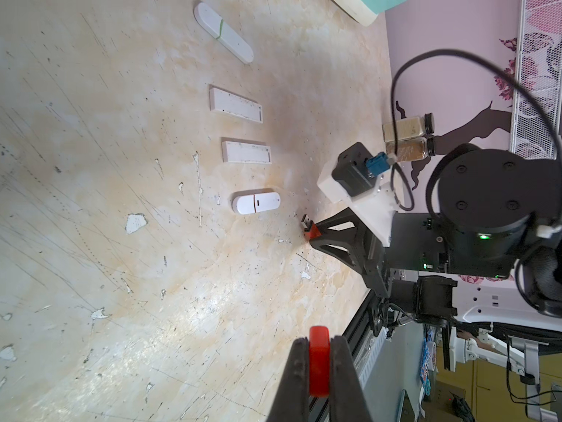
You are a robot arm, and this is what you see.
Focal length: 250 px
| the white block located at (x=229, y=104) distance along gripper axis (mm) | 181 |
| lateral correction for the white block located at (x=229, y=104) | left |
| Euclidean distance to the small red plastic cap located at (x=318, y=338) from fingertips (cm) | 1 |
